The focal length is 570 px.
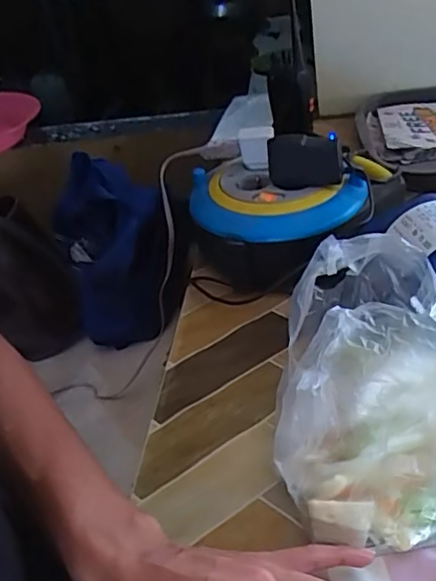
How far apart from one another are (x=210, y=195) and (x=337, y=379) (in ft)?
1.03

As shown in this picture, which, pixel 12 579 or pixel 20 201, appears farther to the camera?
pixel 20 201

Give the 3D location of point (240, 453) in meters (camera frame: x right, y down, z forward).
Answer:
(0.018, 0.126, 0.428)

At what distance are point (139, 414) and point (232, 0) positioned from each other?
2.44 meters

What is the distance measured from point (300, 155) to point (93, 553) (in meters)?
0.40

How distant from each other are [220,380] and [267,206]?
17.4 centimetres

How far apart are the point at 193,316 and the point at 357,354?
0.27 meters

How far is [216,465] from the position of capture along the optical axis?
1.391 feet

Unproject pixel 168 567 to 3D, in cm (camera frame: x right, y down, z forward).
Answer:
(-2.4, 14.0, 27.8)

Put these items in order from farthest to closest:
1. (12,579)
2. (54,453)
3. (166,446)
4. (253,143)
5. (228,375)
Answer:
(253,143)
(228,375)
(166,446)
(54,453)
(12,579)

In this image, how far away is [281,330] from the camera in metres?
0.54

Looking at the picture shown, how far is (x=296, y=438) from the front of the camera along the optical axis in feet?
1.19

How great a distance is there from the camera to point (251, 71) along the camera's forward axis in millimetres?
2786

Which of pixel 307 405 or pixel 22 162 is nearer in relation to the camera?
pixel 307 405

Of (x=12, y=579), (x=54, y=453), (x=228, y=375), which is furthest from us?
(x=228, y=375)

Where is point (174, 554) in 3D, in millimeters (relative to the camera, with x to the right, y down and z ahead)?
(-22, 137, 287)

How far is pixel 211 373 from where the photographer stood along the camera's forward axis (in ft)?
1.64

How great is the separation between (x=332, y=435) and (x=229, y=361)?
0.515 feet

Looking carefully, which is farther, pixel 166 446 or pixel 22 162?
pixel 22 162

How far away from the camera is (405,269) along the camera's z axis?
0.39 m

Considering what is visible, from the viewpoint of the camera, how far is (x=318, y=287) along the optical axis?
0.42 m

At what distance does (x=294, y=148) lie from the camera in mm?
556

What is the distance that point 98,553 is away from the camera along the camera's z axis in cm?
29.4
